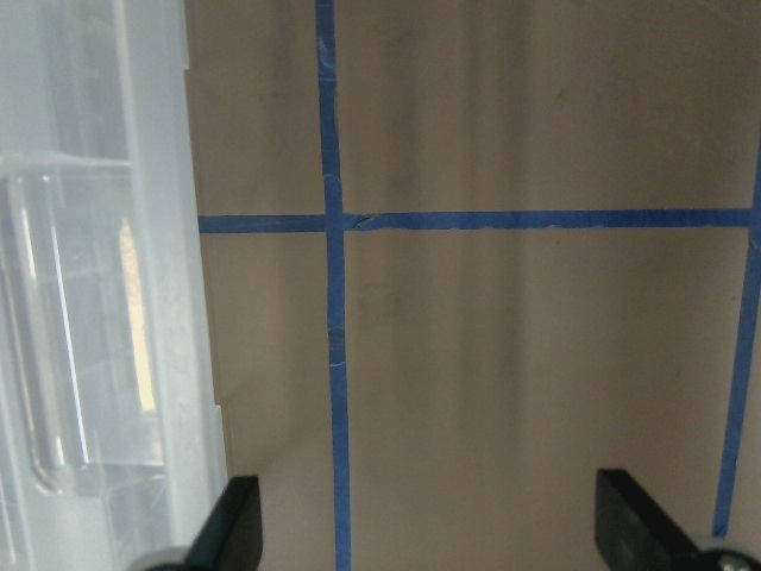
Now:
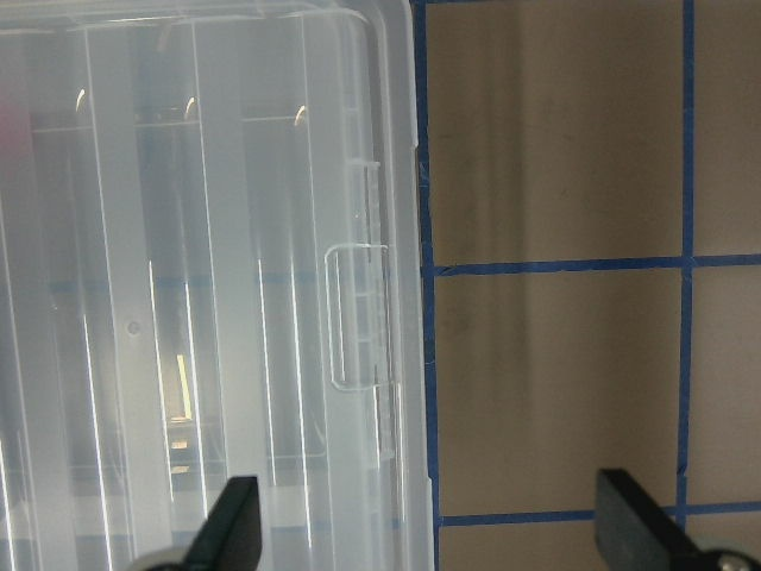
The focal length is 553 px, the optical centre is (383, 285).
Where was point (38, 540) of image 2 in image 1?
out of view
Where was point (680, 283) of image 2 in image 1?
[746, 251]
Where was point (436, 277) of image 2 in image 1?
[348, 232]
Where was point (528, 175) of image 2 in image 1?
[501, 64]
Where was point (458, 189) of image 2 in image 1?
[383, 87]
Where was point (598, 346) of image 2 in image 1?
[603, 348]
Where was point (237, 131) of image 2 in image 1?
out of view
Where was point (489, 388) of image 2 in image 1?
[429, 405]
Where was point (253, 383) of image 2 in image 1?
[72, 385]
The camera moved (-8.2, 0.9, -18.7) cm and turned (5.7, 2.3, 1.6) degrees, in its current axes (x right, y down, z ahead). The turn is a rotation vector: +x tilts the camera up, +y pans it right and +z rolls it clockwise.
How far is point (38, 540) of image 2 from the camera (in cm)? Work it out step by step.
Match in image 1: out of view, so can't triangulate
Estimated depth ≈ 52.0 cm
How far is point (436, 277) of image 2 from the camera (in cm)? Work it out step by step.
Match in image 1: (348, 232)
Lens distortion: small
Corrected for the turn = (348, 232) rotated by (-5.7, -2.3, -1.6) degrees = (325, 288)
Parallax in x = 325 − 436 = -111 px
Pixels from centre = 325 − 383 = -58 px
Depth = (focal length × move right − pixels from centre × move ahead) / parallax = (553 × (-8.2) − (-58) × (-18.7)) / (-111) = (-4534.6 − 1084.6) / (-111) = -5619.2 / (-111) = 50.6 cm
